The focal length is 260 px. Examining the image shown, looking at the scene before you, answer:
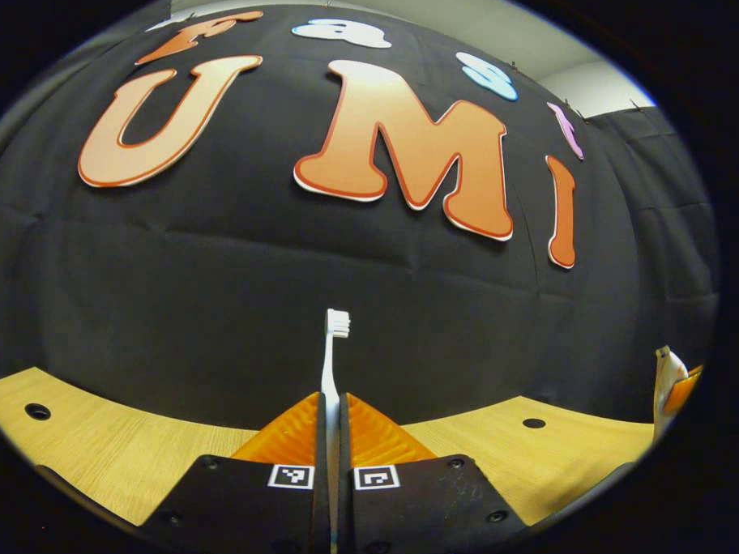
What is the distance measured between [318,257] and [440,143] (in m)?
0.296

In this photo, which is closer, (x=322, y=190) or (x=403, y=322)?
(x=322, y=190)

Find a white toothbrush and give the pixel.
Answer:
(330, 386)

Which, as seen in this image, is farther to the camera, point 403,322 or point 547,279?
point 547,279

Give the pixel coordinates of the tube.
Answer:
(664, 379)

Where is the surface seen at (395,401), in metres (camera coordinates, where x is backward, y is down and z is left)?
(-0.380, 0.229, -0.049)

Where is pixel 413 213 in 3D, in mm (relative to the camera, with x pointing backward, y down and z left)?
(-361, -103, -66)

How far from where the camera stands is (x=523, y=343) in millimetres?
488

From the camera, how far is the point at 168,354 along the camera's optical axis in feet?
0.835

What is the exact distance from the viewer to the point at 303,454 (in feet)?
0.225

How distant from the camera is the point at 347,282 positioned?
13.12 inches

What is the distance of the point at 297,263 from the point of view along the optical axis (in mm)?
310

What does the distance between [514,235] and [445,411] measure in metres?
0.403

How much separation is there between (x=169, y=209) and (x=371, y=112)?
13.26 inches

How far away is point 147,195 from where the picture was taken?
0.234m

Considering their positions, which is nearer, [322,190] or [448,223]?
[322,190]

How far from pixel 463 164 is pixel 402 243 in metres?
0.206

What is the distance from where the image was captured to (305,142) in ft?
0.994

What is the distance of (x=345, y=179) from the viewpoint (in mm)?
322
